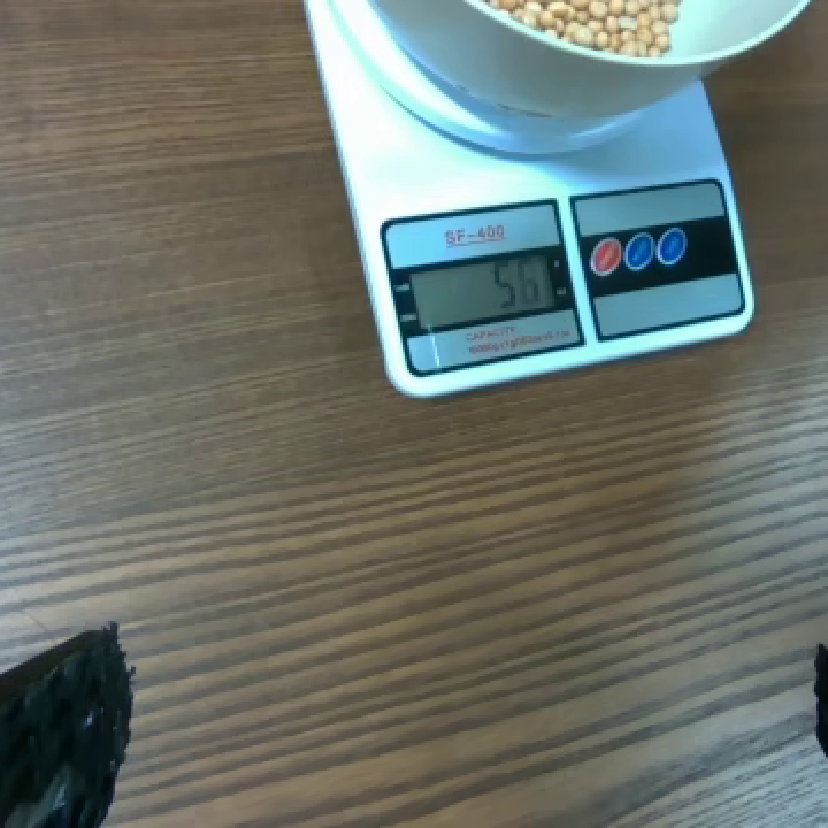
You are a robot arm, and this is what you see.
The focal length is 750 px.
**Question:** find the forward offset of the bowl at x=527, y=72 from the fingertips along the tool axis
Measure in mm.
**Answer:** 159 millimeters

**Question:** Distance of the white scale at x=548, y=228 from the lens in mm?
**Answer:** 275 millimeters

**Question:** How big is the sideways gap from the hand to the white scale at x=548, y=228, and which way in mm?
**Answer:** right 21 millimeters

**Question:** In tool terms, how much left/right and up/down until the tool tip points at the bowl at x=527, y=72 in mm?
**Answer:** right 10 millimeters, then up 67 millimeters

